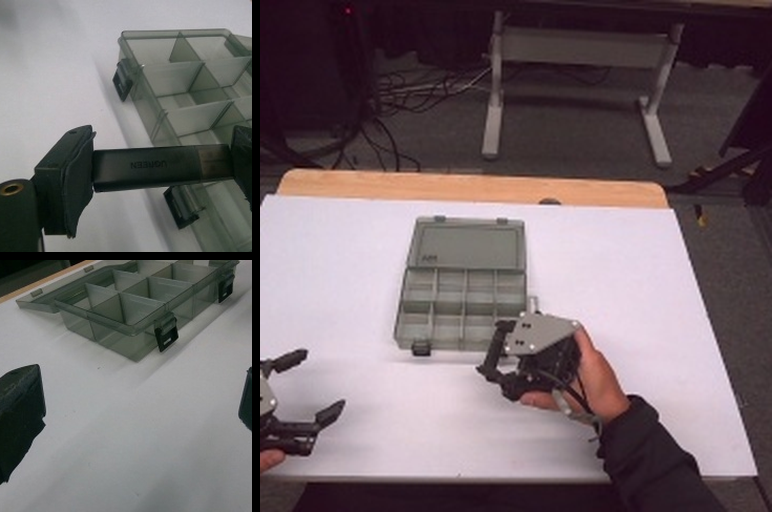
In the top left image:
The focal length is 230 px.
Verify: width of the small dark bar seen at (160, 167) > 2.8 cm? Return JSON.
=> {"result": false}
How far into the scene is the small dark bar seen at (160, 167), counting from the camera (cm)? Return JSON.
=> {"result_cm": 8.3}
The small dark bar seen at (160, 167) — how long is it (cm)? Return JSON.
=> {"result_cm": 5.2}
